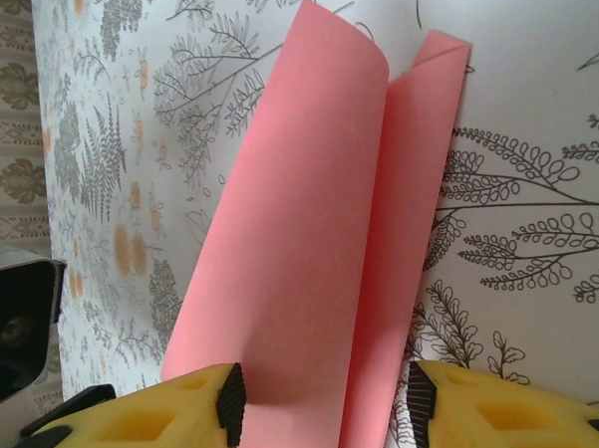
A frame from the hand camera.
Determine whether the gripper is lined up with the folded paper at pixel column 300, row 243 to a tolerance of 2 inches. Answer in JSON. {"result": true}
